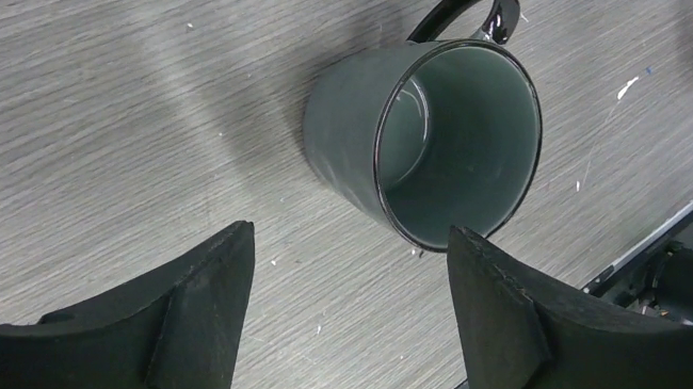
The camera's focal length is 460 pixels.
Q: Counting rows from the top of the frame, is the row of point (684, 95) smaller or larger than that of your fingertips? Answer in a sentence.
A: The row number is smaller for point (684, 95).
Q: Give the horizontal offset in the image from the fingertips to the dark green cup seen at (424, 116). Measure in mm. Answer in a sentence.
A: Compared with the fingertips, the dark green cup seen at (424, 116) sits off to the side by 43 millimeters to the right.
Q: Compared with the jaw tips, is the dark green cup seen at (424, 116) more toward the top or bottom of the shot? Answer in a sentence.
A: The dark green cup seen at (424, 116) is closer to the top edge than the jaw tips.
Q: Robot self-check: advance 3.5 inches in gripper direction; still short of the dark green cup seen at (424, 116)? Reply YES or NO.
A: YES.
